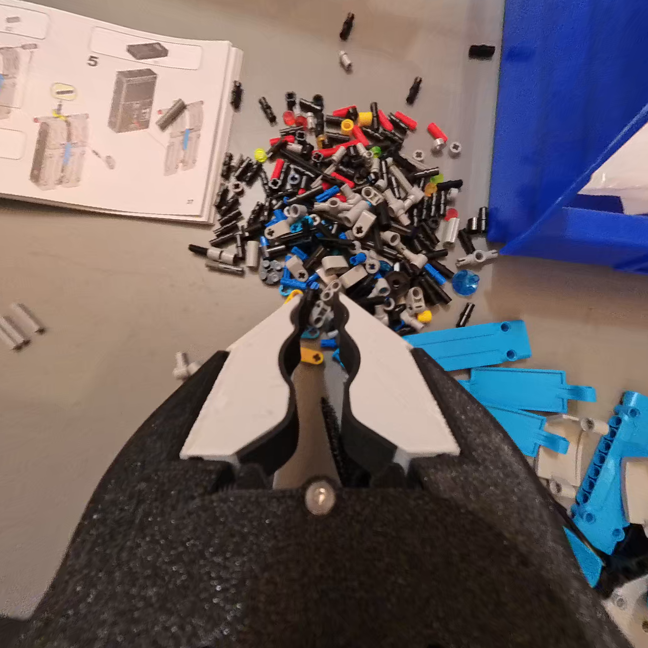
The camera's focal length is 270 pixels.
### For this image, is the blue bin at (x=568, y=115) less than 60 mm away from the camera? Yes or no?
no

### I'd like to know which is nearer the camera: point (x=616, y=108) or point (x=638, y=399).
point (x=616, y=108)

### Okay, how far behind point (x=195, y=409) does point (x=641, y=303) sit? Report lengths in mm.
95

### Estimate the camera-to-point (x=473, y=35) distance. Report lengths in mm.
188

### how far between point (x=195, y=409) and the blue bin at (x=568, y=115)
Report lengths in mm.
173

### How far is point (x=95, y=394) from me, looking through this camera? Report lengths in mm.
165

